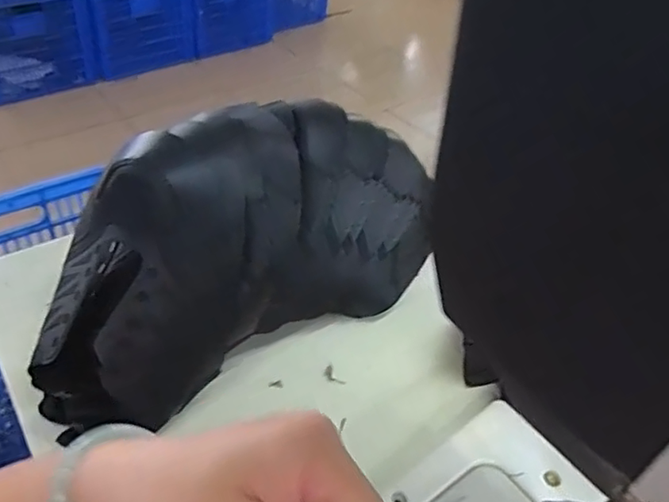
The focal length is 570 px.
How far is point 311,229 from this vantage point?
485 millimetres

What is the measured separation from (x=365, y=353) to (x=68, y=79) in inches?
91.32

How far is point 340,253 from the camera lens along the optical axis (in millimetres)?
500

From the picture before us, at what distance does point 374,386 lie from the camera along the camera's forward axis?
1.686 ft

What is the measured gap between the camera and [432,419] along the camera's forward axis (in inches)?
19.44

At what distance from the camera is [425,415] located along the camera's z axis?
497 millimetres

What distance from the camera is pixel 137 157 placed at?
415 mm

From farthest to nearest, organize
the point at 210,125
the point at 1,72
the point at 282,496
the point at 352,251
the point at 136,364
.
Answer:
the point at 1,72, the point at 352,251, the point at 210,125, the point at 136,364, the point at 282,496

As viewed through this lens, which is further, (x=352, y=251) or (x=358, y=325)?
(x=358, y=325)

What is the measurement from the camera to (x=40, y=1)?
2.144m

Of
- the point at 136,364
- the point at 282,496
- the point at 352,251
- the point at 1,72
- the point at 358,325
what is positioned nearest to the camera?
the point at 282,496

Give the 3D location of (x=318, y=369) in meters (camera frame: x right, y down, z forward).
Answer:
(-0.014, 0.107, 0.514)

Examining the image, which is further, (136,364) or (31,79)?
(31,79)

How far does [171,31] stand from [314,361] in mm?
2461

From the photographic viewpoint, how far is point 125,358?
0.411 meters

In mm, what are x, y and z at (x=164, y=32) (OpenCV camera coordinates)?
(-777, -1001, 2567)

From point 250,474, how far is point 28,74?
2508 mm

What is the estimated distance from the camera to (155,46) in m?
2.547

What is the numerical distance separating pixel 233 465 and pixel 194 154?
28.4cm

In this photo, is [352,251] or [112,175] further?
[352,251]

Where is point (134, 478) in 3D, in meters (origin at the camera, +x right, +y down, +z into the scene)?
(-0.076, 0.087, 0.213)

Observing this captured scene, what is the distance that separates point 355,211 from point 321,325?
0.409ft

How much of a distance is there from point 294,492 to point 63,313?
0.305 metres
